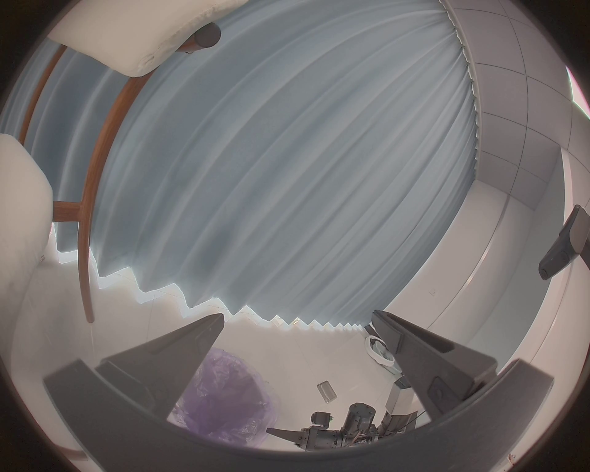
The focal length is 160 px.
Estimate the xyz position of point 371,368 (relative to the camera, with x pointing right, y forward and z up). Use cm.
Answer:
(69.5, 110.4, -119.5)

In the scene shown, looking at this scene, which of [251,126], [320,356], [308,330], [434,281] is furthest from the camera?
[434,281]

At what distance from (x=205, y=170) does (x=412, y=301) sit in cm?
226.8

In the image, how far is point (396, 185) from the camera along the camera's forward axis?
713 millimetres

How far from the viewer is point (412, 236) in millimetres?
1060

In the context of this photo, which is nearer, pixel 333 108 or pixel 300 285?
pixel 333 108

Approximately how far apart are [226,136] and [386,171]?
66.6 centimetres

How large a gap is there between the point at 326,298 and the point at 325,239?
486mm

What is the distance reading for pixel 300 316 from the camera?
104.2 cm

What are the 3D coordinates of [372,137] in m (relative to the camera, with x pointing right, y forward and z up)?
(0.315, 0.550, 0.406)

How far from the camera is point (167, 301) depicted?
524mm

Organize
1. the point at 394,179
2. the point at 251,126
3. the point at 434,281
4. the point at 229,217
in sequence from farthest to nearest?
1. the point at 434,281
2. the point at 394,179
3. the point at 229,217
4. the point at 251,126

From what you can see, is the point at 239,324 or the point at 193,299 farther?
the point at 239,324

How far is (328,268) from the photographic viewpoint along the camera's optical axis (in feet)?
2.790

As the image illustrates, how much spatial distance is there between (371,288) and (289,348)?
78.7 cm

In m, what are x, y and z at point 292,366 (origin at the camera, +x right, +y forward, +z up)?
(-0.014, 0.706, -0.692)

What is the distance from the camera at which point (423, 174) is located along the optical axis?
2.497 ft

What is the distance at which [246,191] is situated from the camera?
19.95 inches

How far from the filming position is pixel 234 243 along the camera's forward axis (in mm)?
520

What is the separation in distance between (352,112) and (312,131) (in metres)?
0.149

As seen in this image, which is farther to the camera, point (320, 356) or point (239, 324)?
point (320, 356)

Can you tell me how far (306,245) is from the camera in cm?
74.2

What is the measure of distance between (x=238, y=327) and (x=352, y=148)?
96.3cm
